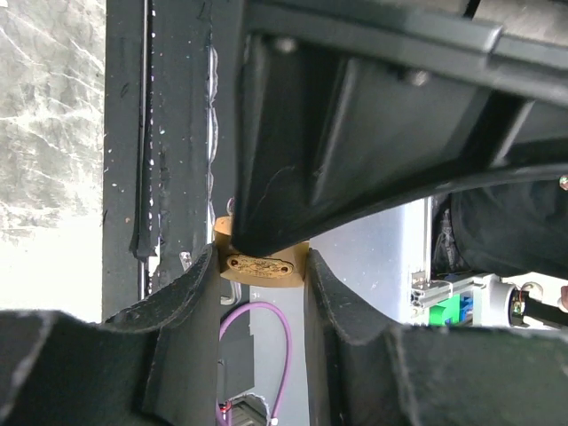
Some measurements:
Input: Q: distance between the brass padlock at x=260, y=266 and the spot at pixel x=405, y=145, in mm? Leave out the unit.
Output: 75
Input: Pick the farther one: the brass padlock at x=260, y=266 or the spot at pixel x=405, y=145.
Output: brass padlock at x=260, y=266
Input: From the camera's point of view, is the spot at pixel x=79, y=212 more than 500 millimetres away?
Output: no
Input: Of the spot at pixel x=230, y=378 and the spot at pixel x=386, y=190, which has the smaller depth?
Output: spot at pixel x=386, y=190
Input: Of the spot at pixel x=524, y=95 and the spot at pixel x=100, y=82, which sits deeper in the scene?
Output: spot at pixel x=100, y=82
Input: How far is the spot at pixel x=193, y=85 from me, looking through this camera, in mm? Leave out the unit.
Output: 357
